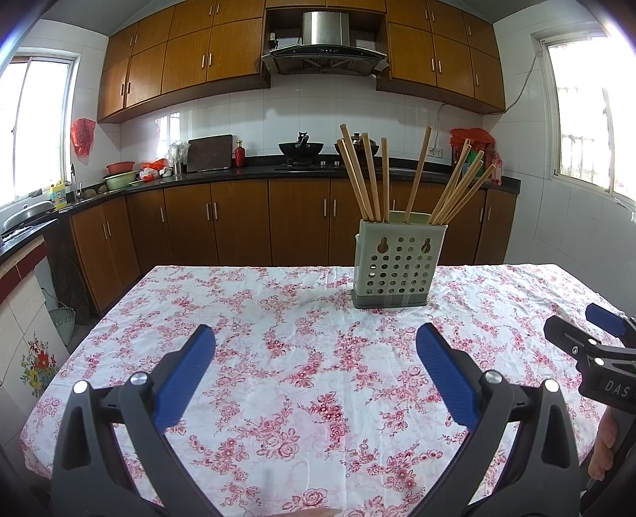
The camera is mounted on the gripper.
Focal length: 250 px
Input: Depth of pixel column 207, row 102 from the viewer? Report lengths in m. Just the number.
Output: 1.605
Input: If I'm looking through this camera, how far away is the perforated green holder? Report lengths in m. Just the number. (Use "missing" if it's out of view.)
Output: 0.341
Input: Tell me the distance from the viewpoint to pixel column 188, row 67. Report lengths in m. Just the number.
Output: 1.171
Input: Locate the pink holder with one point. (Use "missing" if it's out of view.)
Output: missing
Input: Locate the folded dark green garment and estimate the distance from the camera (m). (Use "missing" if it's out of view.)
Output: missing
